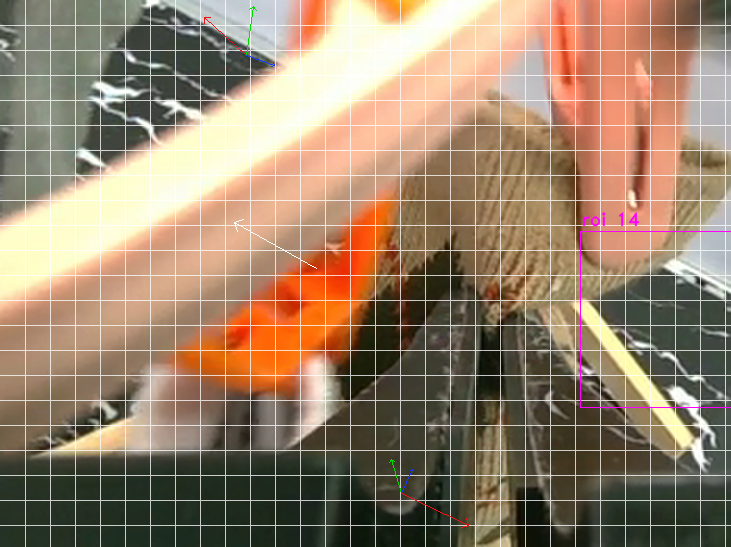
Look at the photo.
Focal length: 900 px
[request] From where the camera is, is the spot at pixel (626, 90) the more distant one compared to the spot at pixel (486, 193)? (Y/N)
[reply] N
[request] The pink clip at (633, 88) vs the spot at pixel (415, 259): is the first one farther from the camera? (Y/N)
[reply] N
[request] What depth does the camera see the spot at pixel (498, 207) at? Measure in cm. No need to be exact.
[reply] approx. 13 cm
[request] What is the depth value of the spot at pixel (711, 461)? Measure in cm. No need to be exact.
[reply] approx. 8 cm
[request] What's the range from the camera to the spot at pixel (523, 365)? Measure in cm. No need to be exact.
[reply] approx. 12 cm
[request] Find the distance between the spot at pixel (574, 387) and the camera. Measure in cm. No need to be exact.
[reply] approx. 10 cm
